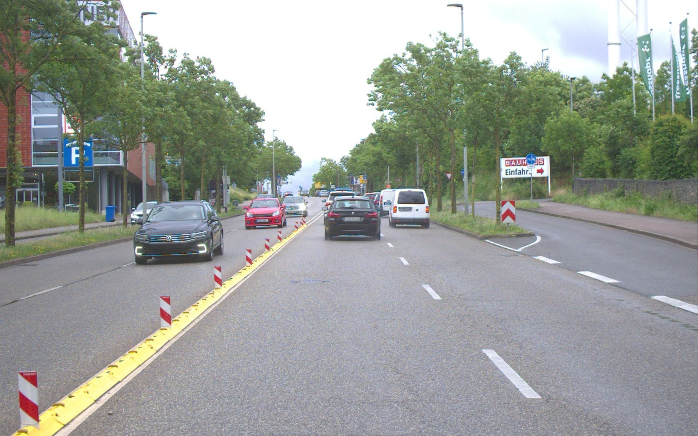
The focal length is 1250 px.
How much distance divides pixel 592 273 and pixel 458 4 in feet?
119

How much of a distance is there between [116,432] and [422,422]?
81.1 inches

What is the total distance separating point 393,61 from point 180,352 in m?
52.2

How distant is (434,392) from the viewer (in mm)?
9802

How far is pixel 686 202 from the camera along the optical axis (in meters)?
50.3

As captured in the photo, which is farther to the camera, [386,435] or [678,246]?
[678,246]

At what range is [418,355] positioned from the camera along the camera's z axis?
12.1 metres

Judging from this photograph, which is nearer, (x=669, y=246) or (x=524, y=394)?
(x=524, y=394)

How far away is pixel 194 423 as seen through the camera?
27.9 feet

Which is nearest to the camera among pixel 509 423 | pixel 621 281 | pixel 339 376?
pixel 509 423

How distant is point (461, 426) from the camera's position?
8437mm

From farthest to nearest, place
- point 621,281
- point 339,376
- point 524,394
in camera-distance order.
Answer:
1. point 621,281
2. point 339,376
3. point 524,394

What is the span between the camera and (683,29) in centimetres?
6514

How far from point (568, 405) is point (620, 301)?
30.5 feet

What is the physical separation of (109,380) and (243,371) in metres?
1.42

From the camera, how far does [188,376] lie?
10.6 metres

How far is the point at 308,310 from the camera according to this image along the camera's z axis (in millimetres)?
16662

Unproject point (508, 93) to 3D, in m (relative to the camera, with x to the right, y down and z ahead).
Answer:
(5.78, -4.25, 44.51)

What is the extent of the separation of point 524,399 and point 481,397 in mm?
340

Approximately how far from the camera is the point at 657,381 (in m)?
10.6

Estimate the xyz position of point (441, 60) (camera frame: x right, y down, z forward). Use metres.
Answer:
(4.85, -7.77, 63.66)

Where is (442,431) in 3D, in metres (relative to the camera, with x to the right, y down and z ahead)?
(0.63, 1.43, 8.21)
